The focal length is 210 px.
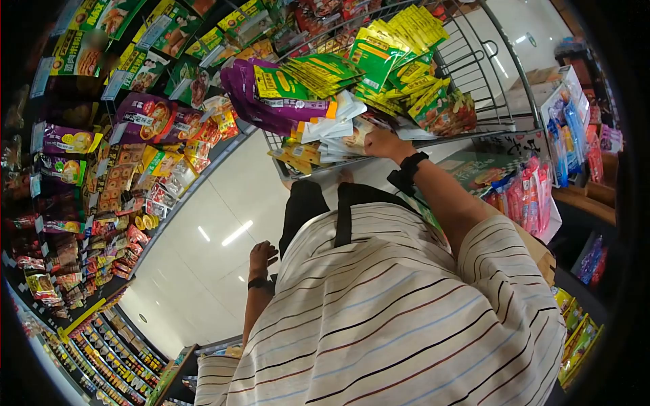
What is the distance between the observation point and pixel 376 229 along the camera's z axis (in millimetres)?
331

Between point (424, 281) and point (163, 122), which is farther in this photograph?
point (163, 122)

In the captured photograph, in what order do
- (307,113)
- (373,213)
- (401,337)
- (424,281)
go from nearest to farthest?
(401,337) < (424,281) < (373,213) < (307,113)

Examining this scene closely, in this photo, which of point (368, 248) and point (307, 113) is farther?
point (307, 113)

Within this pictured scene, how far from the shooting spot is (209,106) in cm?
78.3

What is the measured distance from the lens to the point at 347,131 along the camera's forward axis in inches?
22.71

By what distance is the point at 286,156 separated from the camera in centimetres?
58.7

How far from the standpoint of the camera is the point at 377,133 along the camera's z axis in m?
0.462

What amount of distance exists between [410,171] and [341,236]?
202 mm

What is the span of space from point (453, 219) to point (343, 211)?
21.0cm

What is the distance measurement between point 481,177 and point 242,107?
0.893 meters

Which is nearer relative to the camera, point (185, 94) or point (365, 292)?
point (365, 292)

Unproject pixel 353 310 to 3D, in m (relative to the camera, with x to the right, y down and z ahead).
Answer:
(0.036, 0.098, 0.167)

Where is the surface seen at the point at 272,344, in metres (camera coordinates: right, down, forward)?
(-0.041, 0.146, 0.173)

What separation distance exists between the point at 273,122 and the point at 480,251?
559mm

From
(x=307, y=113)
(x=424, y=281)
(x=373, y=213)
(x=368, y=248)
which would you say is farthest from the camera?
(x=307, y=113)

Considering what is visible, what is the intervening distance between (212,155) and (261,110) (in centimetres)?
84.7

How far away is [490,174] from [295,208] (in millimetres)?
841

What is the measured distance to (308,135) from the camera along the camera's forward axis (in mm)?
629

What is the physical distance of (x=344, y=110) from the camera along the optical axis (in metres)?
0.565

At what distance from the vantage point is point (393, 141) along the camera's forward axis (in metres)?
0.436

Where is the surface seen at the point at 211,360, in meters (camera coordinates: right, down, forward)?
(-0.154, 0.241, 0.217)

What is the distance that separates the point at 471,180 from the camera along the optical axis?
0.699 m
